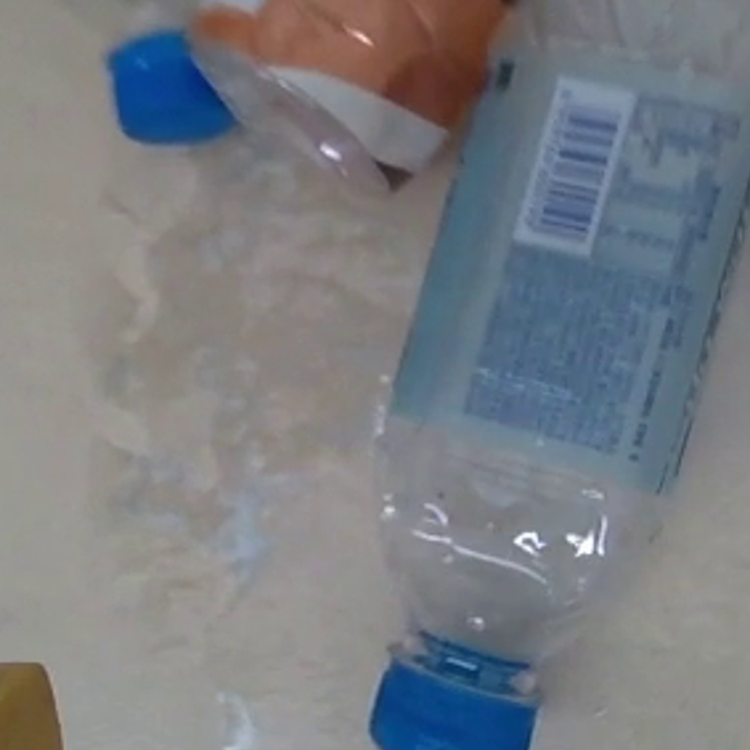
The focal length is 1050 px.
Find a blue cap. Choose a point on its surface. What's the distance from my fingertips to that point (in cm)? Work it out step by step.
Where the fingertips would meet: at (406, 712), depth ~ 9.4 cm
Blue cap: at (168, 102), depth ~ 24.5 cm
Ahead = object depth - fingertip depth = 24.5 - 9.4 = 15.1 cm
Right of the fingertips ~ -5.5 cm
Down from the fingertips ~ -8.9 cm
Total distance = sqrt(ahead**2 + right**2 + down**2) = sqrt(15.1**2 + (-5.5)**2 + (-8.9)**2) = 18.4 cm
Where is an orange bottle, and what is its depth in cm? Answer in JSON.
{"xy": [343, 35], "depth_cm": 20.3}
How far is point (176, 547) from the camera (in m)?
0.259
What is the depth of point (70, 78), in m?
0.288
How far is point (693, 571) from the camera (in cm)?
22.9
